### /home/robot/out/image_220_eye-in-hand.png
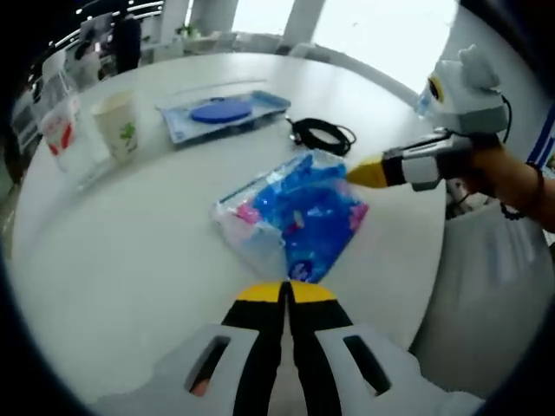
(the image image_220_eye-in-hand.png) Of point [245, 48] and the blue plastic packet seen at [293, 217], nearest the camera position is the blue plastic packet seen at [293, 217].
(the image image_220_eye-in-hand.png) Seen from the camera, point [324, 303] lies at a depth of 79 millimeters.
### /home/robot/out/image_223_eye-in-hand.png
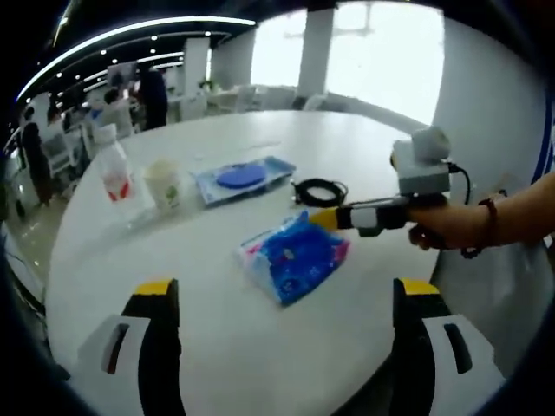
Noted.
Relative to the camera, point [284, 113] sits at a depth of 1150 millimeters.
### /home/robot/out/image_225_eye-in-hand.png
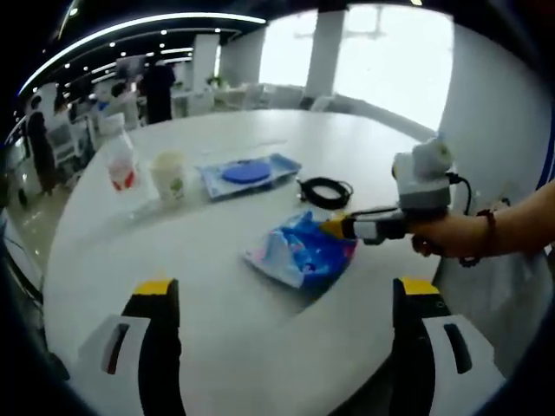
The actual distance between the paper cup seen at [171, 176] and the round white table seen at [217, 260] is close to 150 millimeters.
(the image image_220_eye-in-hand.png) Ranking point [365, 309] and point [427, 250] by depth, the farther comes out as point [427, 250].
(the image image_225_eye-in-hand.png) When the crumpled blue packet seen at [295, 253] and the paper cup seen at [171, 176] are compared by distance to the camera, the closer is the crumpled blue packet.
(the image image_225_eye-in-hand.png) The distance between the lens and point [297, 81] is 3062 millimeters.
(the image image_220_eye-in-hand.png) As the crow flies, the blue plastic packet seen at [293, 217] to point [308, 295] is 78 millimeters.
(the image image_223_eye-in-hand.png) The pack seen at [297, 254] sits 214 millimeters from the camera.
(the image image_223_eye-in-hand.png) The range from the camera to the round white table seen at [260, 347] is 141 millimeters.
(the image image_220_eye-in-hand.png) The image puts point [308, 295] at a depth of 85 millimeters.
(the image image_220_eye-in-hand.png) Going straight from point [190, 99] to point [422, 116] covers 1591 millimeters.
